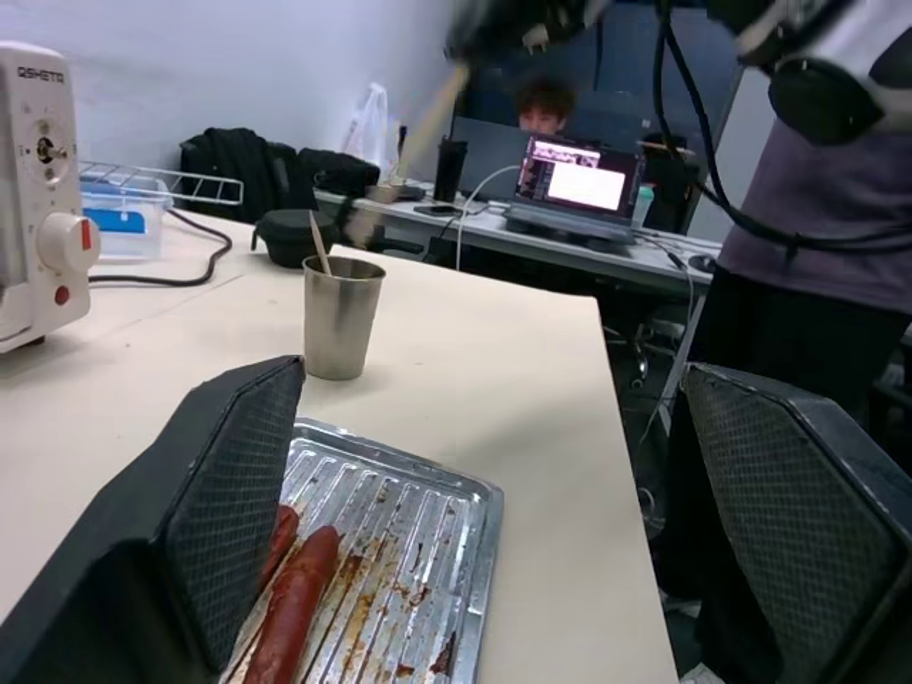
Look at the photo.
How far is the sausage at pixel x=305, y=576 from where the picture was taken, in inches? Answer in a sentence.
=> The distance from the camera to the sausage at pixel x=305, y=576 is 9.2in.
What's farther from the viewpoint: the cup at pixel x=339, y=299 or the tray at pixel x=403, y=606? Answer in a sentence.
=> Comparing how far the cup at pixel x=339, y=299 and the tray at pixel x=403, y=606 are from the camera, the farther is the cup.
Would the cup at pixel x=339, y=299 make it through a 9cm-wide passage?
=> yes
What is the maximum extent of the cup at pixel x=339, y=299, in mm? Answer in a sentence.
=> The longest visible dimension of the cup at pixel x=339, y=299 is 99mm.
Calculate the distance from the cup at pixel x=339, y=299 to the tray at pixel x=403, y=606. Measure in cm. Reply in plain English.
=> Straight-line distance, the cup at pixel x=339, y=299 to the tray at pixel x=403, y=606: 22.9cm.
